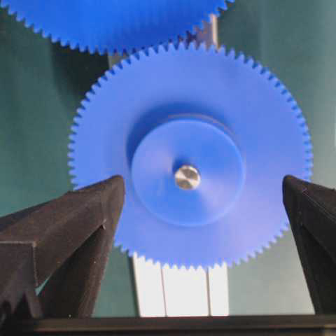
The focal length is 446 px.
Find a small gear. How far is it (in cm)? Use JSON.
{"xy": [190, 156], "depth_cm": 21.6}
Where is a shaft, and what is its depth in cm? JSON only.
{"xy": [187, 177], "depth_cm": 21.7}
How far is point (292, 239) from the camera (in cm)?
32.4
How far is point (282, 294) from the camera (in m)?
0.341
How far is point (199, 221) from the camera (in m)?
0.229
